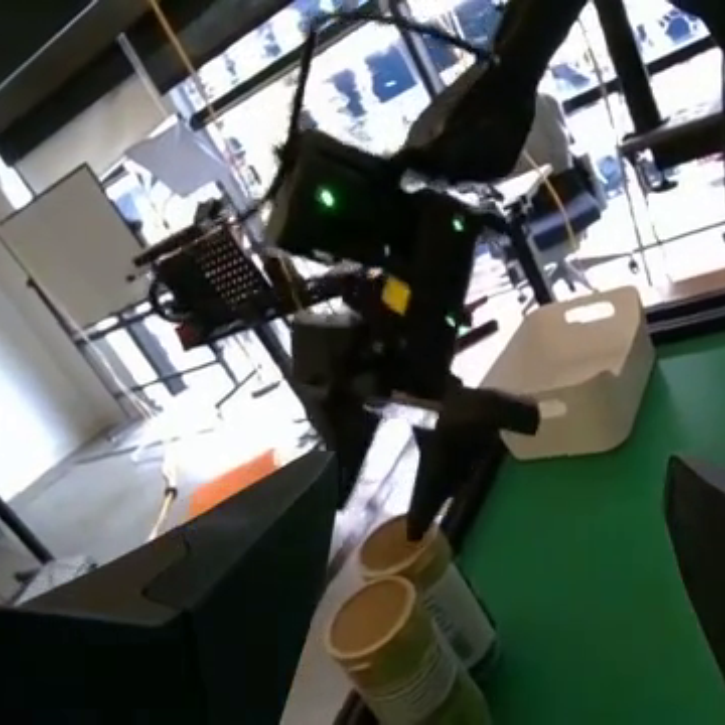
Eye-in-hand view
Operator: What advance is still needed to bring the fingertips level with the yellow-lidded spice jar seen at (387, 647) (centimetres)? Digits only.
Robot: 17.9
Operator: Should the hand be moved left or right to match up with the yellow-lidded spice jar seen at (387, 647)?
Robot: left
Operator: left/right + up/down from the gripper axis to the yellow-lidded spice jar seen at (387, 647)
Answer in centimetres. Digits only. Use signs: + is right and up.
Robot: [-4.1, -20.3]
